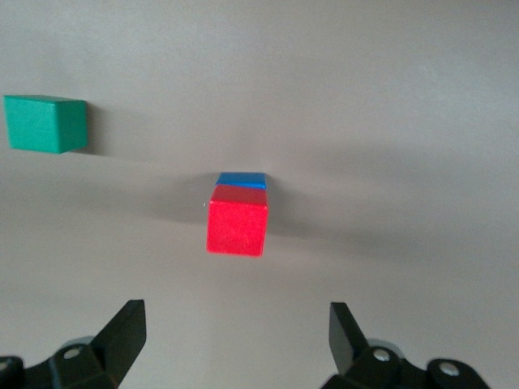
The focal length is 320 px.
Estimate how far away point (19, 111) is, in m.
0.28
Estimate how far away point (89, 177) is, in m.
0.35
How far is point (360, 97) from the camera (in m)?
0.33
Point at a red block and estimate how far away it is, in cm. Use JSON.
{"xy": [237, 221], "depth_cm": 27.2}
